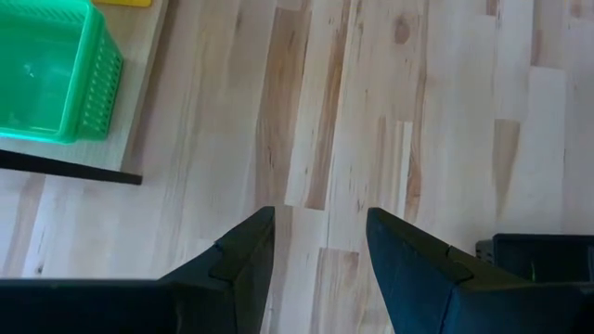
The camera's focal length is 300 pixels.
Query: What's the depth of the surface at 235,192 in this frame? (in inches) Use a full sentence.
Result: Looking through the camera, the surface at 235,192 is about 13.0 in away.
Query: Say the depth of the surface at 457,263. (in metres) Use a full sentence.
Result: The distance between the lens and the surface at 457,263 is 0.066 m.
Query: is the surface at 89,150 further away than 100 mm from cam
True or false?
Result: true
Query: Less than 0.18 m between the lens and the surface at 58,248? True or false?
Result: false
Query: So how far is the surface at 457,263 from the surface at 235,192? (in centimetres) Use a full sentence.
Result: The surface at 457,263 and the surface at 235,192 sit about 28.5 cm from each other.
